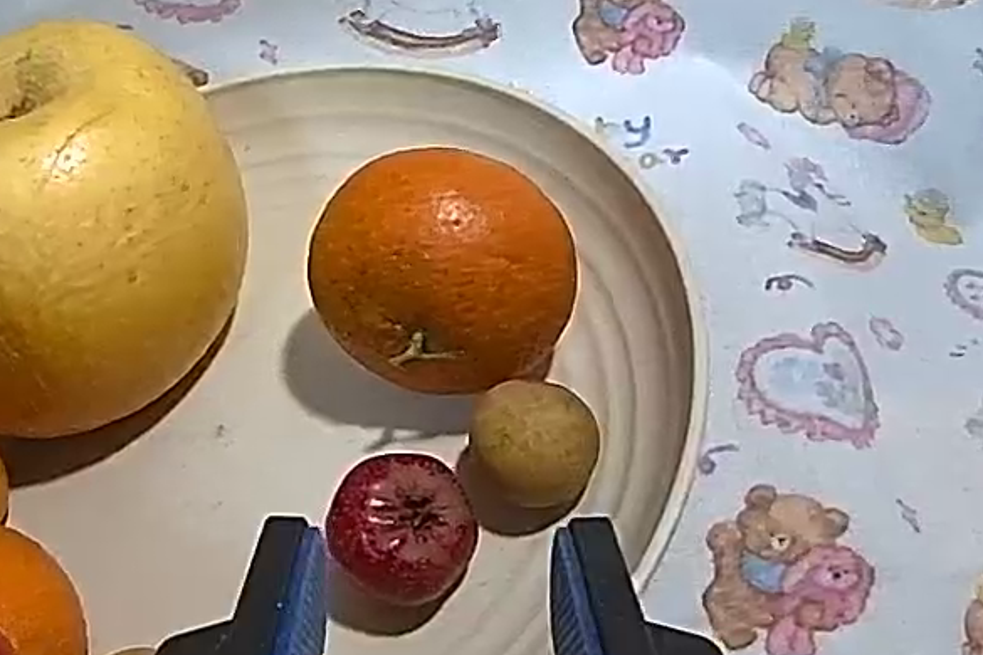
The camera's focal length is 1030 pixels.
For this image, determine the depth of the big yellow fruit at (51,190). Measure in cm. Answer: 18.0 cm
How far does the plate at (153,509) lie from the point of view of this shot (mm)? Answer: 205 mm
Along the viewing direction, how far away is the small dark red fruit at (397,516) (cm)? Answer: 17.0 cm
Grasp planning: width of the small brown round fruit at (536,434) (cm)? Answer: 2.2 cm
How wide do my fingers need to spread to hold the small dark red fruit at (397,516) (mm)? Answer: 25 mm
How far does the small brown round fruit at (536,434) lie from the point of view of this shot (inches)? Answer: 6.9 in
